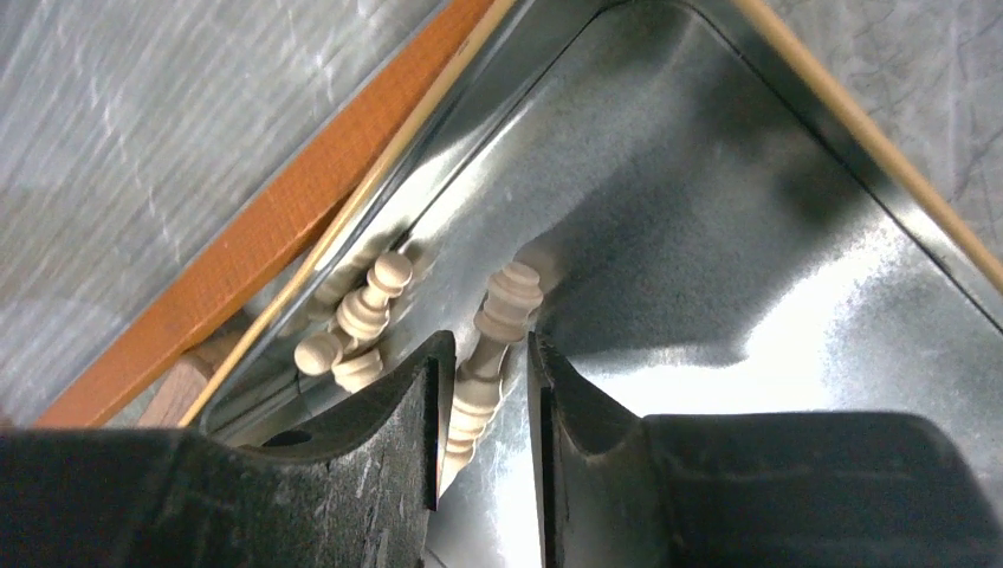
Relative to the camera, the small cream pawn seen at x=318, y=354 sits at a depth of 15 centimetres.
